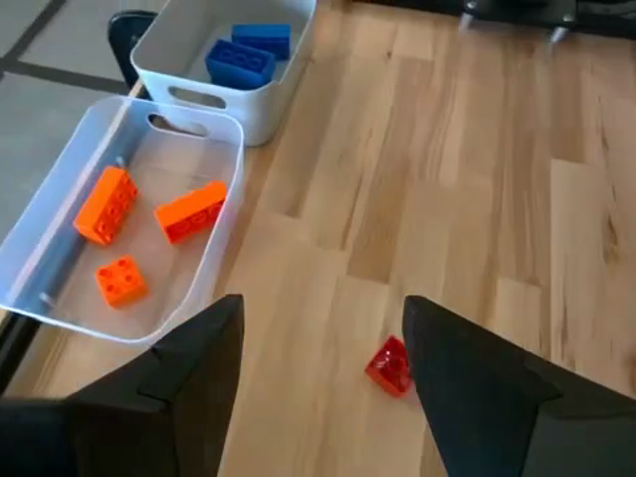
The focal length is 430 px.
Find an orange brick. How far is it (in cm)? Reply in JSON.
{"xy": [110, 200], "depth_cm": 37.7}
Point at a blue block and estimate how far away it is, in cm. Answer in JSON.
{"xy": [240, 65], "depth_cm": 43.5}
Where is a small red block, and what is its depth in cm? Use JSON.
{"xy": [387, 369], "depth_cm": 31.6}
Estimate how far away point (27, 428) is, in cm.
3.4
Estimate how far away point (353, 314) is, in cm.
35.3
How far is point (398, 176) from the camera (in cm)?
41.6
